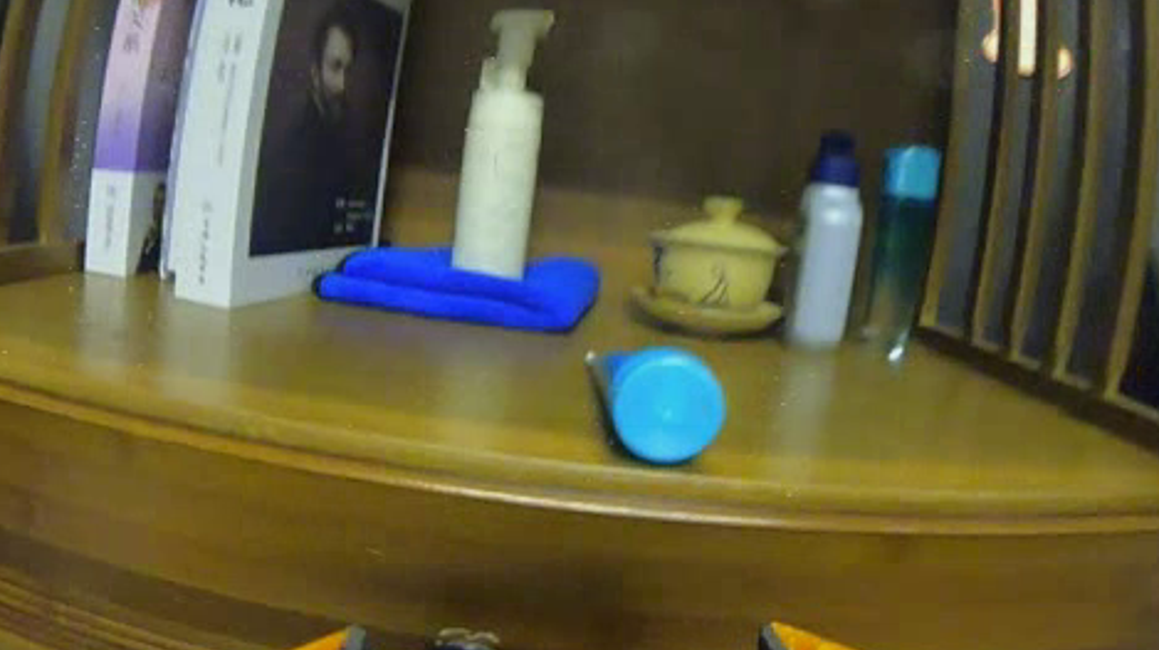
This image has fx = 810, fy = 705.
What's the distance to the royal blue cloth at pixel column 458, row 290 from the camera position? (Unit: centimetres) Return JSON.
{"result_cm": 41.6}
What is the depth value of the cabinet at pixel column 544, row 564? (Unit: centimetres) Return JSON.
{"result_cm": 20.6}
width check, the light blue bottle at pixel column 658, row 401 vs 2 cm: is it wider
Return JSON.
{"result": true}
How far is the beige lidded teacup at pixel column 717, row 263 away from the countertop at pixel column 347, row 367? (Unit: centimetres) Return JSON.
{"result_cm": 22.6}
Which is the more faraway one, the light blue bottle at pixel column 658, row 401 or the white pump bottle at pixel column 500, row 149? Return JSON.
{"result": "white pump bottle"}
